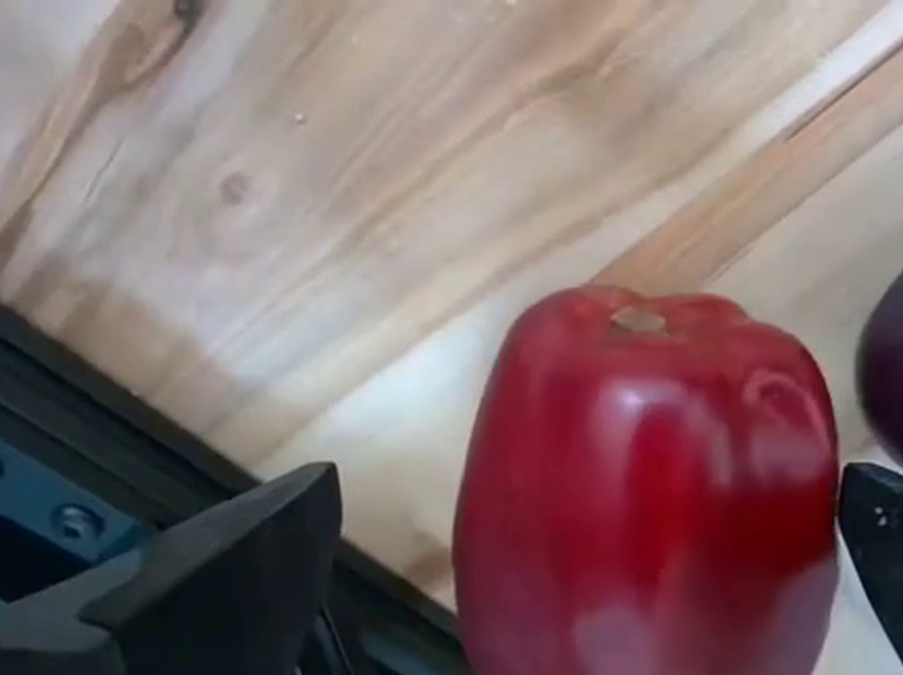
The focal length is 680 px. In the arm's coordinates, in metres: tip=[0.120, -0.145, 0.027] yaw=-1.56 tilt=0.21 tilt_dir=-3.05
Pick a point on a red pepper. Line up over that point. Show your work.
Red pepper: pixel (647, 501)
Where the gripper would land: (598, 498)
Offset right in the image ≈ 0.006 m
Offset up in the image ≈ 0.006 m
Image right, in the arm's axes = (cos(yaw), sin(yaw)) = (cos(-1.56), sin(-1.56)) = (0.011, -1.000)
Image up, in the arm's axes = (-sin(yaw), cos(yaw)) = (1.000, 0.011)
Move = offset right × image right + offset up × image up = 0.006 × (0.011, -1.000) + 0.006 × (1.000, 0.011) = (0.006, -0.006) m
New position = tip + move = (0.120, -0.145) + (0.006, -0.006) = (0.126, -0.151) m
Length of the move = √(0.006² + (-0.006)²) = 0.008 m
Lined up before moving (within 0.02 m)? 0.008 < 0.02, so yes
